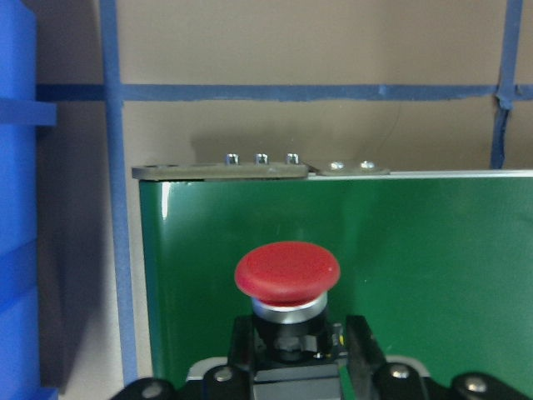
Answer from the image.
camera depth of the red button at pixel (x=287, y=274) (centimeters): 13.5
required jaw opening for the red button at pixel (x=287, y=274) (centimeters): 3.8
